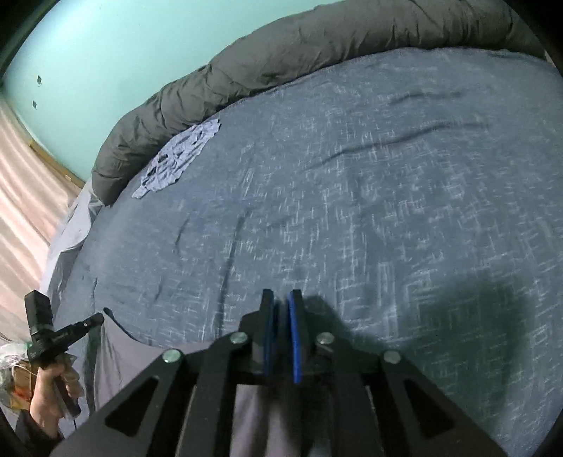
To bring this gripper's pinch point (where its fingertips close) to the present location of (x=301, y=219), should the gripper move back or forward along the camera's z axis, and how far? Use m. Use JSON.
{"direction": "forward", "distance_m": 0.047}

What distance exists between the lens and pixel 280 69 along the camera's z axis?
394 millimetres

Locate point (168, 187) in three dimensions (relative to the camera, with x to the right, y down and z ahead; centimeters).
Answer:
(-23.1, -11.2, 39.2)

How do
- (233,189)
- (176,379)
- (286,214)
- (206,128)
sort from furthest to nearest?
(206,128)
(233,189)
(286,214)
(176,379)

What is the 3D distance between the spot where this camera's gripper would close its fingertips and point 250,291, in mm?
39

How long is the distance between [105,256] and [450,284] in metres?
0.644

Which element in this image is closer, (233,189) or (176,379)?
(176,379)

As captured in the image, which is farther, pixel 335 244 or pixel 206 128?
pixel 206 128

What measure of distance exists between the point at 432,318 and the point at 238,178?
0.251 metres

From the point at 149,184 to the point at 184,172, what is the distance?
0.512ft

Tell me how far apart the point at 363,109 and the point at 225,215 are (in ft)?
0.702

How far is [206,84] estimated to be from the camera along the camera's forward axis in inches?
18.46

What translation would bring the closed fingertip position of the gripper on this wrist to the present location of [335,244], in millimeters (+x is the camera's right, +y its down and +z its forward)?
(37, -35, 19)

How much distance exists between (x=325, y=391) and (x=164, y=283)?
20.7cm

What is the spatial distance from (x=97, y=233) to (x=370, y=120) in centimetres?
96.2

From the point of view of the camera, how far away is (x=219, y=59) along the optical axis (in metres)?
0.465

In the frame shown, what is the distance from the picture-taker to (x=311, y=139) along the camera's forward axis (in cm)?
23.5

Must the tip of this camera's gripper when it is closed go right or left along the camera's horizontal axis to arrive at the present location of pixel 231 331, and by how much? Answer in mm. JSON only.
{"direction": "left", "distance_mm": 38}

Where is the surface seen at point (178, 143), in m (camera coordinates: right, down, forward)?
(-0.276, -0.264, 0.495)

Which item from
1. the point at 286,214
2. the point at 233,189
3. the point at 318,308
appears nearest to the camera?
the point at 318,308

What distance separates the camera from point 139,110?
58.3cm

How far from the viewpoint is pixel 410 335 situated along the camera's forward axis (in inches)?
3.70

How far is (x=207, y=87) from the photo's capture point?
465 millimetres

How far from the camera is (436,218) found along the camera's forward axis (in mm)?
119

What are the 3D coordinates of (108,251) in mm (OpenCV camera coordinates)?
(-440, 25, 425)

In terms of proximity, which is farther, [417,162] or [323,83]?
[323,83]

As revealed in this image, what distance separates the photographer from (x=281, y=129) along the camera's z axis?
0.287m
